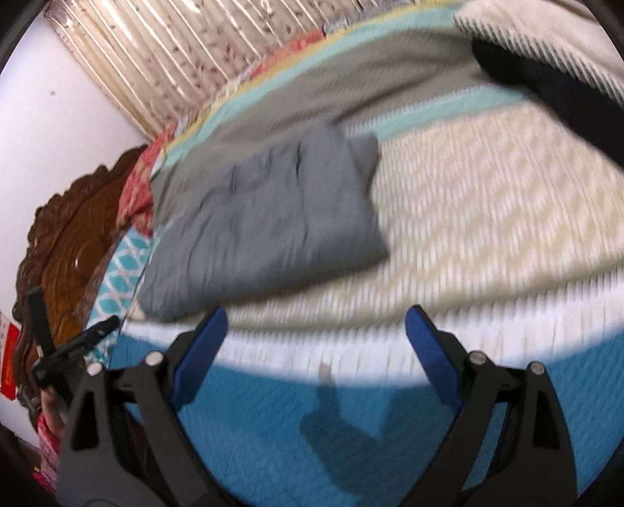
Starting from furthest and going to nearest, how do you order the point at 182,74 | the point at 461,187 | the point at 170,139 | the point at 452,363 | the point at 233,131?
the point at 182,74 > the point at 170,139 > the point at 233,131 > the point at 461,187 > the point at 452,363

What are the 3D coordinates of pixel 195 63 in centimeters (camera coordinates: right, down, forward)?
(-64.5, -101.3, 88.4)

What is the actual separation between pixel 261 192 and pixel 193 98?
1.271 m

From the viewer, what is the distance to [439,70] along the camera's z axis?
0.363 metres

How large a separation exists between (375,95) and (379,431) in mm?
563

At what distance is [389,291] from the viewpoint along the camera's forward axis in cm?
21.7

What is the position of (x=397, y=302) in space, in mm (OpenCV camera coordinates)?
(74, 46, 206)

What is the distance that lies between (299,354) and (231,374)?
0.358 feet

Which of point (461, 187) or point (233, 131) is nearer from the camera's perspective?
point (461, 187)

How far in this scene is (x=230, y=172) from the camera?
1.458 feet

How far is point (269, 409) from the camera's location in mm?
213

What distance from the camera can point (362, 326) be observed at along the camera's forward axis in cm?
21.5

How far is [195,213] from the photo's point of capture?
0.449 meters

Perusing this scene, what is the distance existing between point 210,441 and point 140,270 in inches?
29.53

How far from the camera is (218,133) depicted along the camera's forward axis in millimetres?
634

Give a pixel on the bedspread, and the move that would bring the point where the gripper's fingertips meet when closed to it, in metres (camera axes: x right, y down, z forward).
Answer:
(488, 233), offset (0.162, -0.053, 0.056)

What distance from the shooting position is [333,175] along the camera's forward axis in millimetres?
254

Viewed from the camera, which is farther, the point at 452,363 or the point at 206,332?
the point at 206,332
